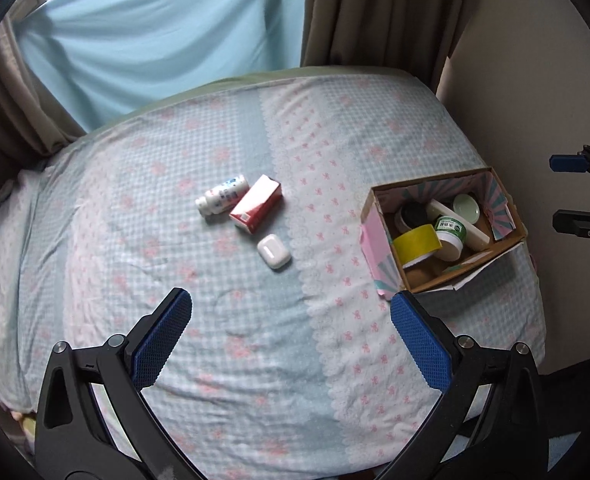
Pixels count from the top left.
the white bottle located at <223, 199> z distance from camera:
0.422m
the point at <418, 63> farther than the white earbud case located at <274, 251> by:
0.240m
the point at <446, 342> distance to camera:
0.067m
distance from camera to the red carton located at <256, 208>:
0.413m
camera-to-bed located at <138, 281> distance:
0.400m
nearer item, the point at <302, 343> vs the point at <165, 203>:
the point at <302, 343>
